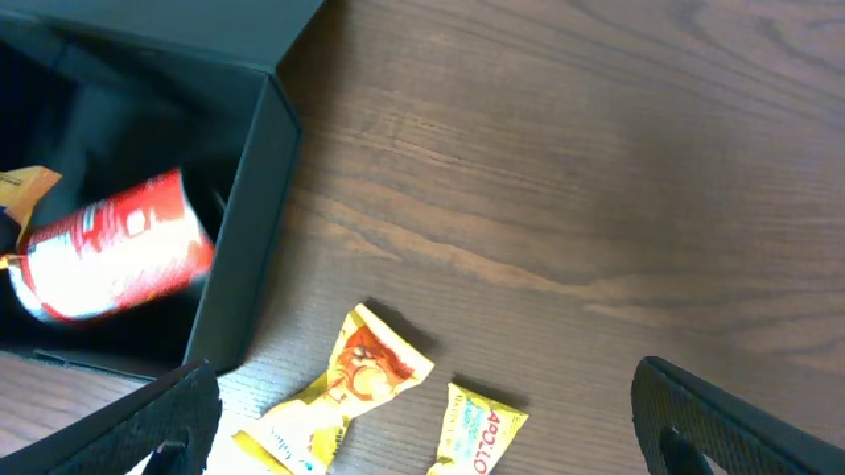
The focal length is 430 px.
Which way to the can from the tool tip, left or right? -> Left
Tell the distance of the fingers tips to the yellow packet located at (482,422). -> 201 millimeters
